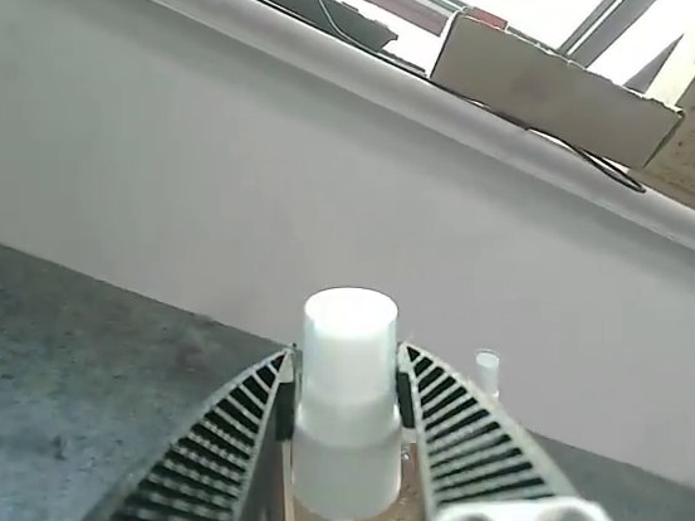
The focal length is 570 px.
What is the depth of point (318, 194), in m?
0.486
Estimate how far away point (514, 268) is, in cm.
51.9
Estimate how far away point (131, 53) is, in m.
0.436
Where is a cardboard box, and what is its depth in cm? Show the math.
Position in the image: (487, 64)
Opposite edges: (443, 44), (661, 143)
Apparent span = √((661 − 443)² + (143 − 44)²) = 239 px
Actual span ≈ 17.1 cm
Distance from the camera = focal length × actual span ÷ apparent span = 570 × 17.1 ÷ 239 = 40.8 cm
